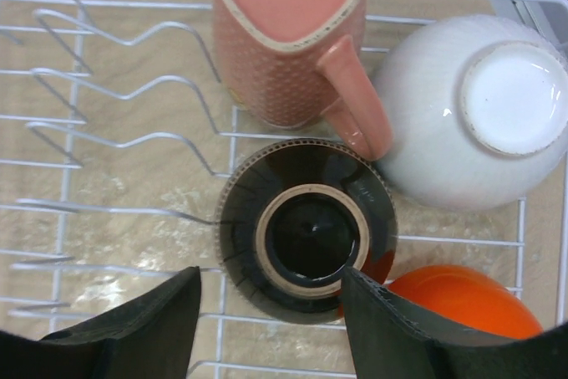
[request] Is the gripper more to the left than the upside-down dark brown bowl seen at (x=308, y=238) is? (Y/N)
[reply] Y.
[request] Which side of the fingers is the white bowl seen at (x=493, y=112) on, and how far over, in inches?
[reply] right by 4.1
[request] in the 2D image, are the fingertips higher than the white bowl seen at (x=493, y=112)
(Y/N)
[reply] N.
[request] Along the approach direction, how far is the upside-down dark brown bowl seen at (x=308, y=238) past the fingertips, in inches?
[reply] 1.1
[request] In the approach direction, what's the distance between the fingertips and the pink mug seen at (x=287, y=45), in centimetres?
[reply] 4.6
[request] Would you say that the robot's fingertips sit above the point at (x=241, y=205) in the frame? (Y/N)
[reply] N.
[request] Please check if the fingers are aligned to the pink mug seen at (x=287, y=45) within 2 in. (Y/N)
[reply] N.
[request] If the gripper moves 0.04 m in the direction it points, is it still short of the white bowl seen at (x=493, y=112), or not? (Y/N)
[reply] Y.
